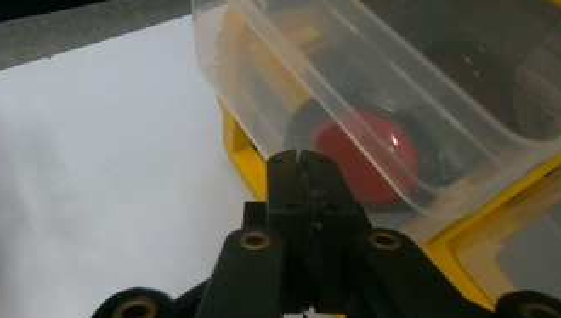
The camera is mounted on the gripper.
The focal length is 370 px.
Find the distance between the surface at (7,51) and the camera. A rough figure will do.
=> About 115 centimeters.
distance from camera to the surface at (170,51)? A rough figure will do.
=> It's 33 centimeters away.
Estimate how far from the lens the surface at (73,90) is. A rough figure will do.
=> It's about 30 centimeters away.
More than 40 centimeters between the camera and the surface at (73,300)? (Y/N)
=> N
